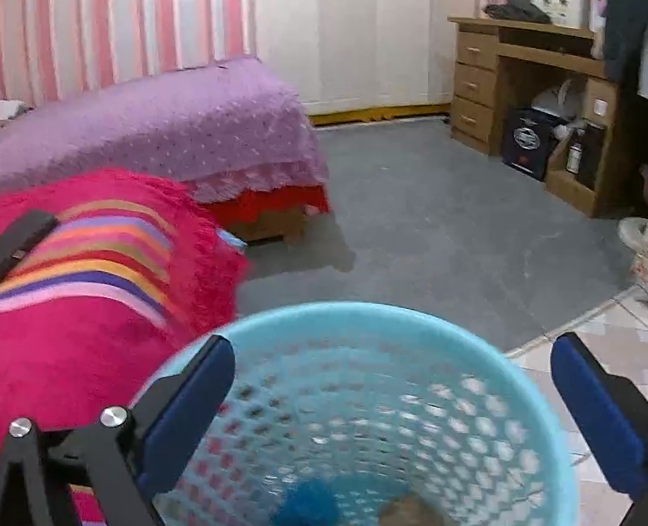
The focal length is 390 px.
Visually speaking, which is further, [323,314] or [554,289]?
[554,289]

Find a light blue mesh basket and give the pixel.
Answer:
[471,375]

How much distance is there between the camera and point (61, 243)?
0.357 m

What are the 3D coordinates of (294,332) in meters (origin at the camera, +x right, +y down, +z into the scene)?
(-0.022, 0.050, 0.274)

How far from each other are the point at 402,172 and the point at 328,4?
1250 mm

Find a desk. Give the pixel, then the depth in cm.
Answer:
(521,74), 157.2 cm

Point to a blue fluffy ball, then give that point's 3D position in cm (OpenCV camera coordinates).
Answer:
(307, 508), at (-2.7, 24.0, 32.4)

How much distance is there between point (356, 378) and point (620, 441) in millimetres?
246

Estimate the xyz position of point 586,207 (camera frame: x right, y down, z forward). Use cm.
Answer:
(103.5, -20.4, 127.2)

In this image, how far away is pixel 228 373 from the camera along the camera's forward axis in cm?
10.6

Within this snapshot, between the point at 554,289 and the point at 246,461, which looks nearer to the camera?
the point at 246,461

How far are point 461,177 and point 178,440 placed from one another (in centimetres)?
174.9

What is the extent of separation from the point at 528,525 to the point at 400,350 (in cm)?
15.2

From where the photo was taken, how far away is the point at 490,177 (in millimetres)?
1621

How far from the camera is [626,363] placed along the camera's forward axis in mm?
707

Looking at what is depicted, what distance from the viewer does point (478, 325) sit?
2.980 ft

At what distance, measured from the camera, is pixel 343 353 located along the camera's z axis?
28.5 cm

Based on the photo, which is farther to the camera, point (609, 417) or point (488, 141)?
point (488, 141)

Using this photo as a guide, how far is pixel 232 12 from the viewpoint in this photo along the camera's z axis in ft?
7.812

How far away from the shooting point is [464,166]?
1.750 meters
